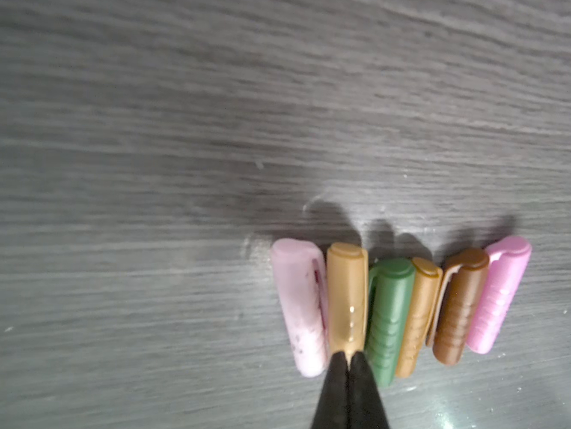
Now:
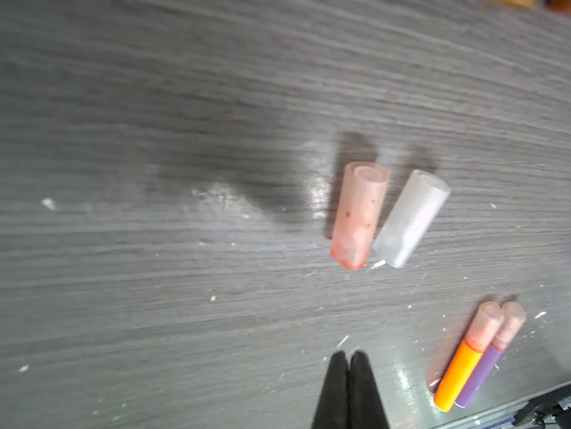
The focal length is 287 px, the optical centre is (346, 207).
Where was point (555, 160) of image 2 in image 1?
[482, 385]
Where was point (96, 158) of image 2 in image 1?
out of view
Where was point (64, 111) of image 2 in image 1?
out of view
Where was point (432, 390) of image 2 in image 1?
out of view
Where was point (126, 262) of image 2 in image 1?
out of view
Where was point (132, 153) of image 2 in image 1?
out of view
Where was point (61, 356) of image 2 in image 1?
out of view
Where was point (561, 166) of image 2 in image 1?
[489, 386]
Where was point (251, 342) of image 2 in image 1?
out of view
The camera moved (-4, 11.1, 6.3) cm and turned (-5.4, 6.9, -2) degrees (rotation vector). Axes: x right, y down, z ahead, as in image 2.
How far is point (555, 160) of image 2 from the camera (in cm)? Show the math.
Match in image 1: (482, 385)
Lens distortion: small, but non-square pixels can throw off triangulation
Depth by eye ≈ 13.6 cm
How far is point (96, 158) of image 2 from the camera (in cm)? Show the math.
Match in image 1: out of view, so can't triangulate
Depth by eye ≈ 7.5 cm
